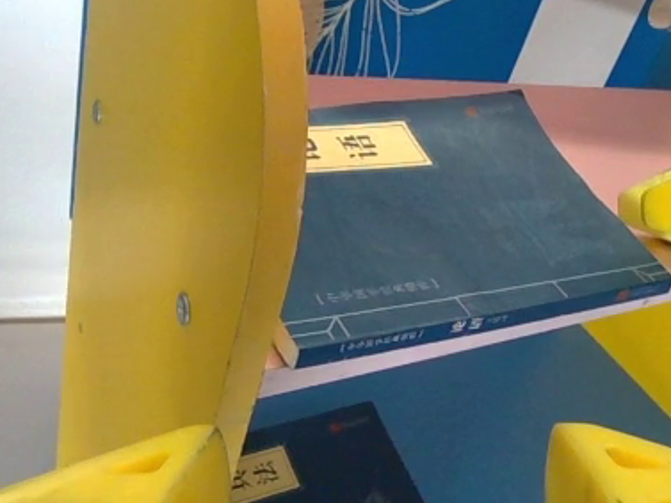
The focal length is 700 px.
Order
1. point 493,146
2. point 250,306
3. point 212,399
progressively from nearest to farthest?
point 250,306 < point 212,399 < point 493,146

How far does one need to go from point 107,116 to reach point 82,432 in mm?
184

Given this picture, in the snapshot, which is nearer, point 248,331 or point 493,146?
point 248,331

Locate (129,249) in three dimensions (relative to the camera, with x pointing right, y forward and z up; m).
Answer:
(-0.081, 0.282, 0.001)

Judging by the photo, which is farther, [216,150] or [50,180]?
[50,180]

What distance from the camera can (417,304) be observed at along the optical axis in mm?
240

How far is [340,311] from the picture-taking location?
0.746 ft

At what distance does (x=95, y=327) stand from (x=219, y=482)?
27.3cm

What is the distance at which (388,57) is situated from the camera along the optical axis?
0.660 metres

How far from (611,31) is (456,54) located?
0.180m

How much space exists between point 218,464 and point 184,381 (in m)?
0.150

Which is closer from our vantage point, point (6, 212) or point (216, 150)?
point (216, 150)

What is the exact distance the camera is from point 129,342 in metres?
0.294

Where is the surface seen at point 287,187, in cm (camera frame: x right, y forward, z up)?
(-1.2, 17.5, 1.6)

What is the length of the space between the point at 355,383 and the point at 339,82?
0.247m

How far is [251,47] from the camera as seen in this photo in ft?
0.558

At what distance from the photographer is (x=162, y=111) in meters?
0.234

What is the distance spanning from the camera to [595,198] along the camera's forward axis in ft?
1.061

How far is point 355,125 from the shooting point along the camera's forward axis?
12.74 inches

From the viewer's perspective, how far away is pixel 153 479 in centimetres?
7.8

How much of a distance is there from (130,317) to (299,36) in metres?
0.160

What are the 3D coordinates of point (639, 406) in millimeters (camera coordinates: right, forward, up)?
(281, 640, -143)

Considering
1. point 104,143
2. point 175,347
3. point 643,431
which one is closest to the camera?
point 175,347
